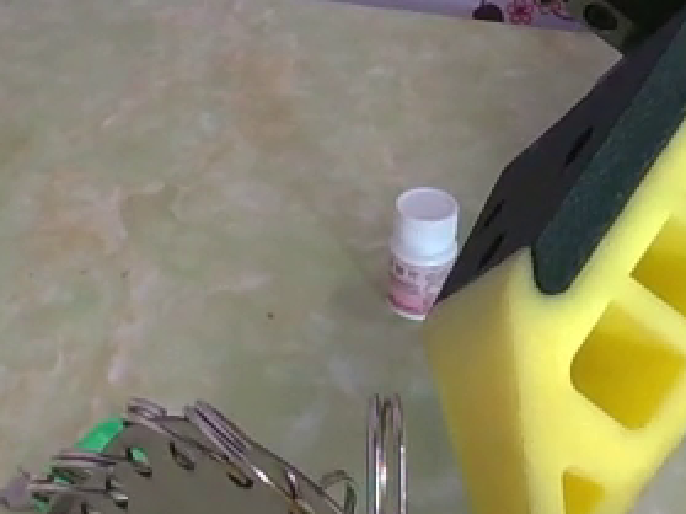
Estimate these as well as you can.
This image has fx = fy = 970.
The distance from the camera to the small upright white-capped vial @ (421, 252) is thirty-nine centimetres.
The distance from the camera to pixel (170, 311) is forty-one centimetres.
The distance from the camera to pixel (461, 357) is eleven centimetres.
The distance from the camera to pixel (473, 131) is fifty-five centimetres.
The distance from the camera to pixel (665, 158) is ten centimetres.
